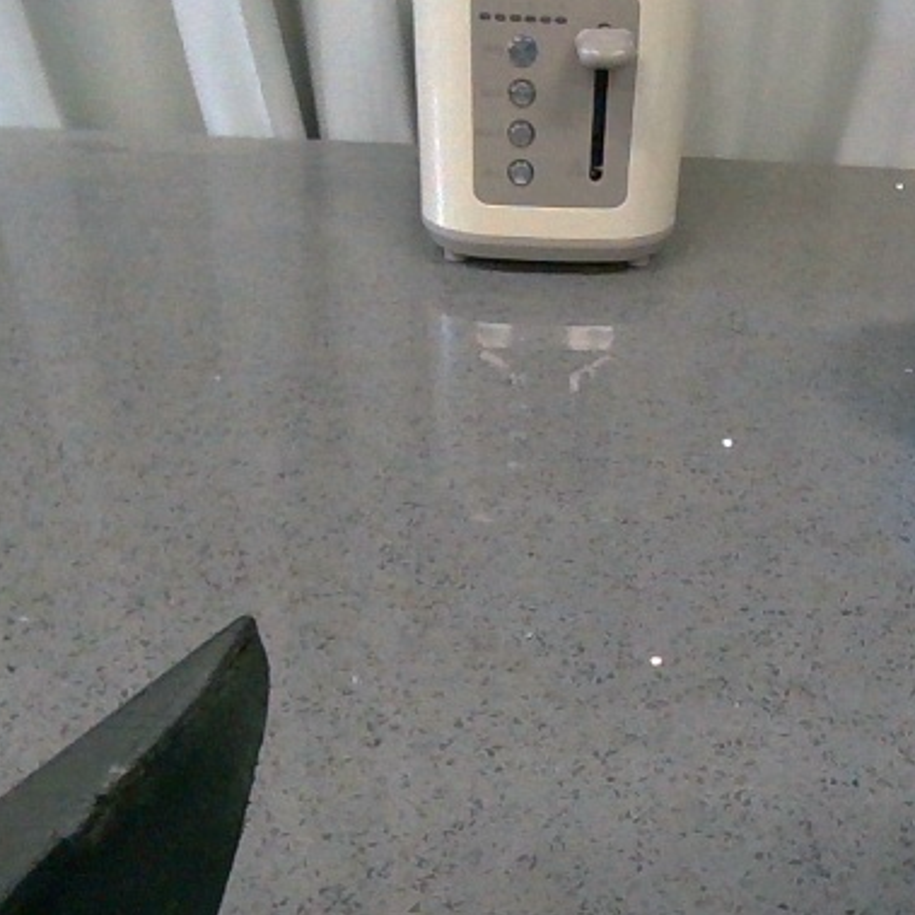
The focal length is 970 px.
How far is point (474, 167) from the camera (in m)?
0.522
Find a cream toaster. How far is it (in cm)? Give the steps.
Position in the image: (556, 1)
Edges: (417, 73), (687, 81)
Size in the image = sqrt((687 - 417)**2 + (81 - 73)**2) = 270 px
Physical size ~ 14.3 cm
Distance from the camera = focal length * physical size / size in the image = 970 * 14.3 / 270 = 51.4 cm
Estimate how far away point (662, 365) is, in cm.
47.8
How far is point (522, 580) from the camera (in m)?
0.336
